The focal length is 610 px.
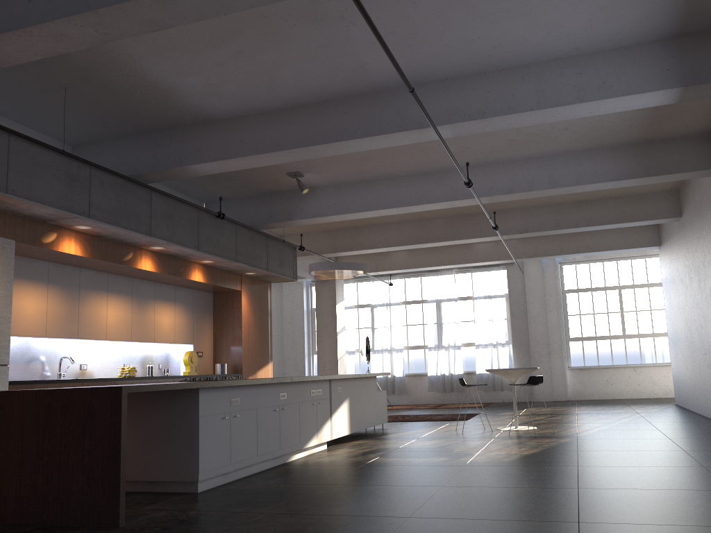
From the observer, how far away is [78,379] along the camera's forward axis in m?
6.84

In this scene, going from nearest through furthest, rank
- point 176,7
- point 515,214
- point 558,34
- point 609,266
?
point 176,7, point 558,34, point 515,214, point 609,266

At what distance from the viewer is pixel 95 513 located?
428cm

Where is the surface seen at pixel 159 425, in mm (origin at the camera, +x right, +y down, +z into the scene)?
(-1988, 1305, 5500)

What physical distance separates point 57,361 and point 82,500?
379 centimetres

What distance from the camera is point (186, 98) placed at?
21.7 feet

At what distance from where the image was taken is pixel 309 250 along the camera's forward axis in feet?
42.8

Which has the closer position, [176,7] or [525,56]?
[176,7]

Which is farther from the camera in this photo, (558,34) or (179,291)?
(179,291)

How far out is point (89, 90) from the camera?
20.7 ft

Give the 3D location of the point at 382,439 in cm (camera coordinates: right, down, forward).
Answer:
(2, 233, 895)

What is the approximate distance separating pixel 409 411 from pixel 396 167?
24.0 feet

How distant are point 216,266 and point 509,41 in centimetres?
581

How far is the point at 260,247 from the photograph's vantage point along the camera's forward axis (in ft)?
33.3

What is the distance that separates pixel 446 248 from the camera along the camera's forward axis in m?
15.1

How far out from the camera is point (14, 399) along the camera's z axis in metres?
4.62

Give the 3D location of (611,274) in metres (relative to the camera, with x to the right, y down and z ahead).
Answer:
(6.25, -0.15, 16.73)

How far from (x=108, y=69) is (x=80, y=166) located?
1151mm

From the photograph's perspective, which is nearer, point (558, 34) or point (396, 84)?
point (558, 34)

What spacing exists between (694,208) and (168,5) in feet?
28.3

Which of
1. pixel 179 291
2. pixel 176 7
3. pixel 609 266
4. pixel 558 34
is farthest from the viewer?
pixel 609 266

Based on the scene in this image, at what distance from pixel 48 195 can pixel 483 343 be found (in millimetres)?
12946

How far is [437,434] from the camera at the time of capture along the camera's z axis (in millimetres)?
9298
